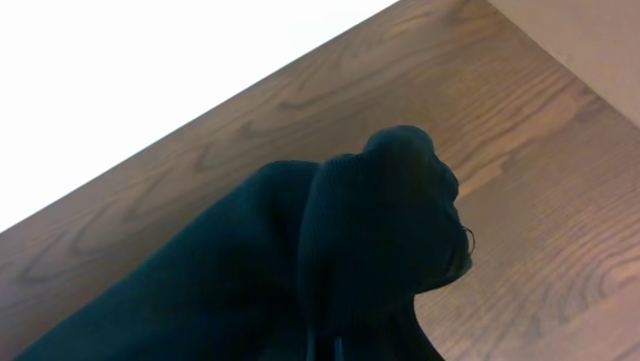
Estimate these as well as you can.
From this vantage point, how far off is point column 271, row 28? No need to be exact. About 51 centimetres
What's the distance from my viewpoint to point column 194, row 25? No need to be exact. About 45 centimetres
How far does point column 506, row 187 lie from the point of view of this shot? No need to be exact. About 45 centimetres
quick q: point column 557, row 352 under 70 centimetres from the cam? Yes
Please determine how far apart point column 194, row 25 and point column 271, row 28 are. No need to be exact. About 11 centimetres
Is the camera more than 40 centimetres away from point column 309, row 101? Yes
